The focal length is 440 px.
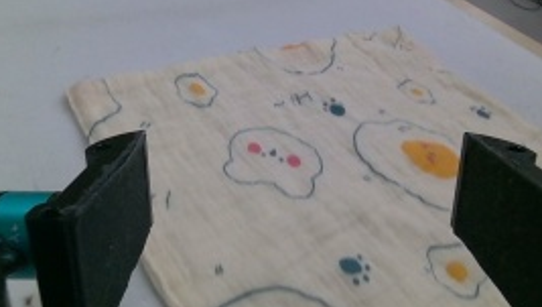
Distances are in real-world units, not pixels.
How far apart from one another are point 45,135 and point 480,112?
294 mm

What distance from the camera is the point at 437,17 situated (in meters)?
0.461

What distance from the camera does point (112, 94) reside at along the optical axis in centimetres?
24.3

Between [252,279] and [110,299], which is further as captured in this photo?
[252,279]

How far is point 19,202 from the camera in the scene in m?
0.075

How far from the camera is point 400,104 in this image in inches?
12.32

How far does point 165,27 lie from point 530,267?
285 mm

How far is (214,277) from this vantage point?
0.179 meters

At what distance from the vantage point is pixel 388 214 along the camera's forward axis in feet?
0.754

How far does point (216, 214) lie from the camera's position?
20.1 centimetres

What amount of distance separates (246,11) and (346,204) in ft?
0.669

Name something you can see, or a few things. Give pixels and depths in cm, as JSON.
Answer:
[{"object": "cloth", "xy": [277, 112], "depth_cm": 26.9}]

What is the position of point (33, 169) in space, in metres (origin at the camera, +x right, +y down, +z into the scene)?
(-0.106, 0.007, 0.193)

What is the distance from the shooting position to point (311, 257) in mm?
198

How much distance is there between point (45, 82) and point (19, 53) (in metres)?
0.032

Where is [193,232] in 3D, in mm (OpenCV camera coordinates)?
(-34, 34, 191)

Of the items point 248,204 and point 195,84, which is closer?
point 248,204
